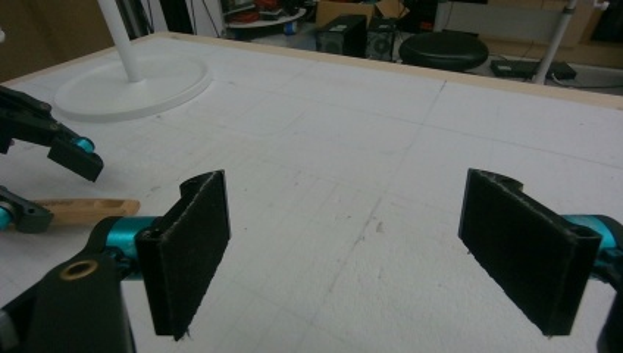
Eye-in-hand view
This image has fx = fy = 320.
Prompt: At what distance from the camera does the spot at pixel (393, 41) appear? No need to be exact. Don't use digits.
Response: One hundred seventy-five centimetres.

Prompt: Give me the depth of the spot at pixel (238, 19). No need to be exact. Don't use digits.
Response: Two hundred eighty-nine centimetres.

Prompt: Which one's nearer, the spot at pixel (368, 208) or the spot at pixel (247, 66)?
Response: The spot at pixel (368, 208).

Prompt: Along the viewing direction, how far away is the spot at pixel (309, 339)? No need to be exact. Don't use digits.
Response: Eighteen centimetres.

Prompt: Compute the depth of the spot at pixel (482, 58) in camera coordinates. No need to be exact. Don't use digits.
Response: One hundred eleven centimetres.

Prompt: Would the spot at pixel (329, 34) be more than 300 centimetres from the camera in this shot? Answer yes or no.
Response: No.

